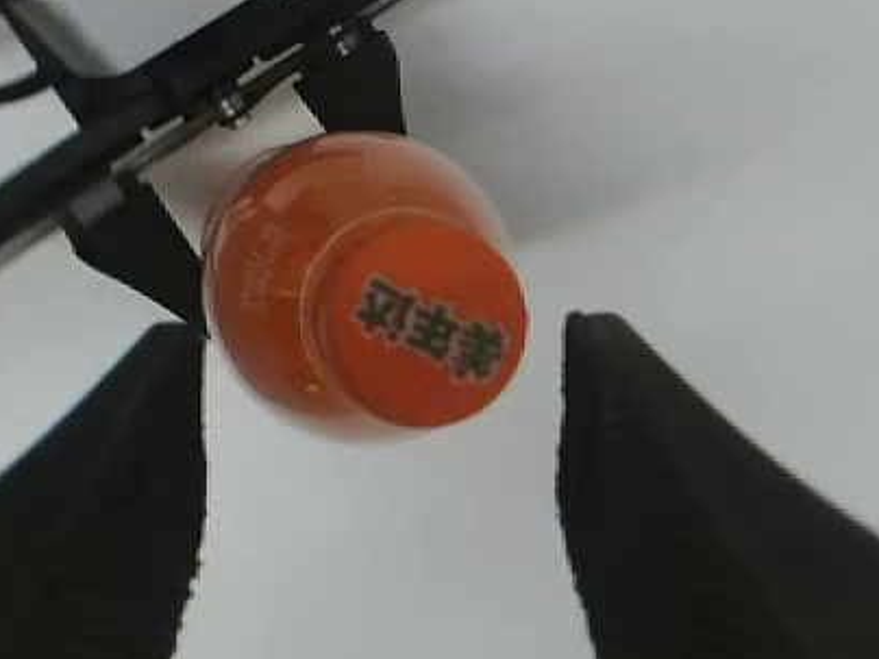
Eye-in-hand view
the bottle along-axis distance ahead of gripper (millimeters):
29
the orange cap along-axis distance ahead of gripper (millimeters):
27
the orange cap L-R distance from jaws (millimeters; count right as positive):
4
